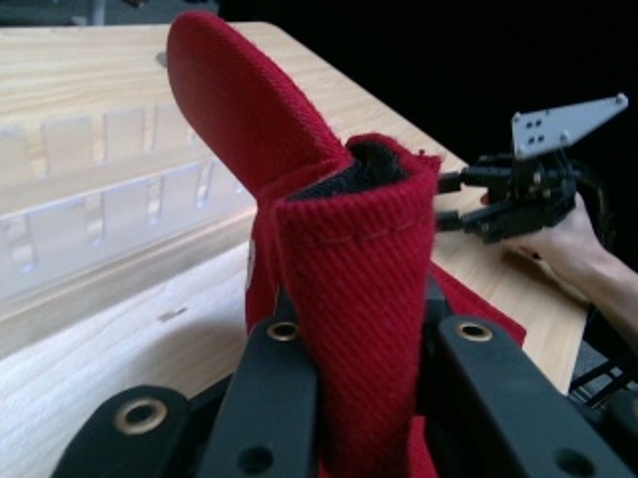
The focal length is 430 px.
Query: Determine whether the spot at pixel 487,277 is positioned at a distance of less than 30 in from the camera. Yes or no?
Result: Yes
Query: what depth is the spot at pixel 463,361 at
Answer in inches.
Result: 2.7
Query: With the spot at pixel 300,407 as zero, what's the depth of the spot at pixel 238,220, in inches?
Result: 14.5
